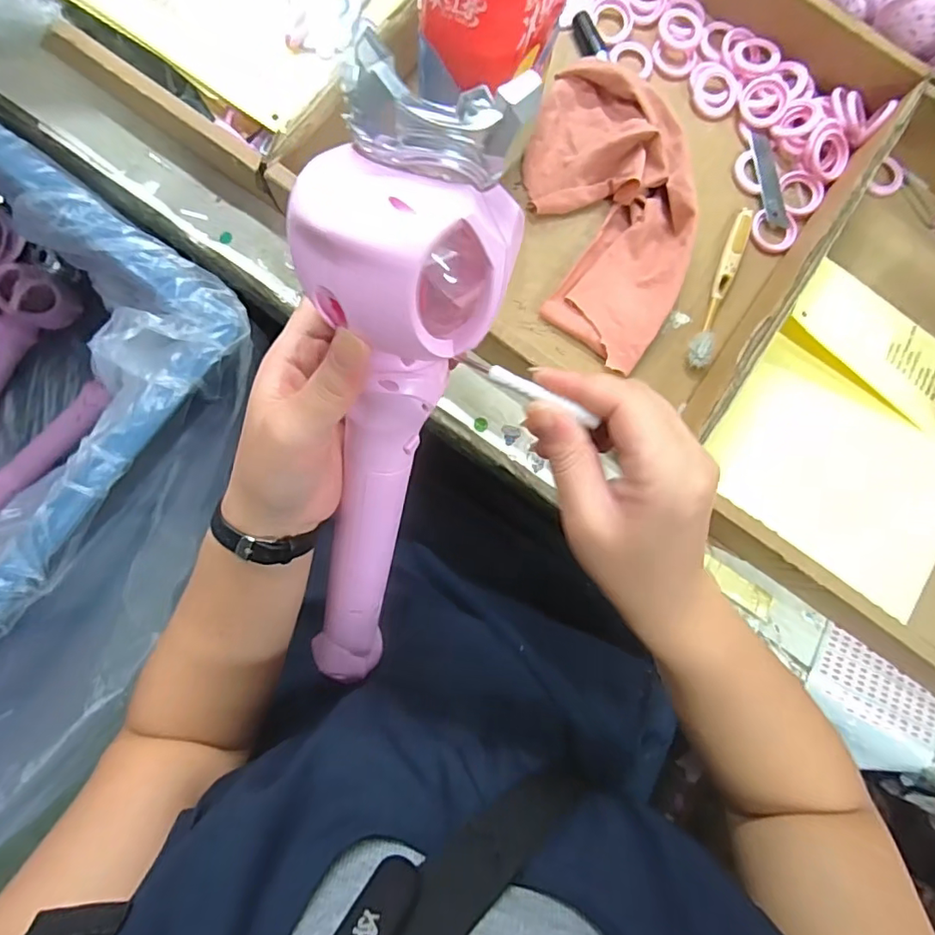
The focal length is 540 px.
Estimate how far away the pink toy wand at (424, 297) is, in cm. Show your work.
Opposite edges: (527, 69), (325, 677)
Real size across the view ≈ 33.2 cm
Size in pixels = sqrt((527 - 325)^2 + (677 - 69)^2) = 641 px
Depth = focal length * real size / size in pixels = 540 * 33.2 / 641 = 28.0 cm
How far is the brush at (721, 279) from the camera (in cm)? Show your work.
Opposite edges: (744, 208), (694, 370)
Real size across the view ≈ 13.3 cm
Size in pixels = sqrt((744 - 694)^2 + (370 - 208)^2) = 170 px
Depth = focal length * real size / size in pixels = 540 * 13.3 / 170 = 42.2 cm
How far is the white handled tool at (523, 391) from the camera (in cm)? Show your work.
Opposite edges: (457, 357), (599, 425)
Real size across the view ≈ 6.7 cm
Size in pixels = sqrt((599 - 457)^2 + (425 - 357)^2) = 157 px
Depth = focal length * real size / size in pixels = 540 * 6.7 / 157 = 23.0 cm
